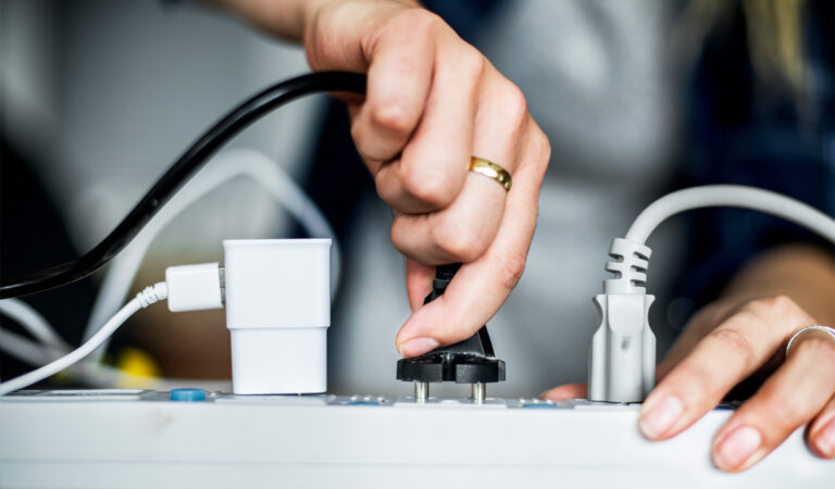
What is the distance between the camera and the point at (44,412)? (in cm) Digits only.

27.5

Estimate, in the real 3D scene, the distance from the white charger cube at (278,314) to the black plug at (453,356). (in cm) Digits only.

6.3

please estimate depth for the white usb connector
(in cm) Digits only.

31.4

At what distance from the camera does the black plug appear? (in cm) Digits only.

31.4

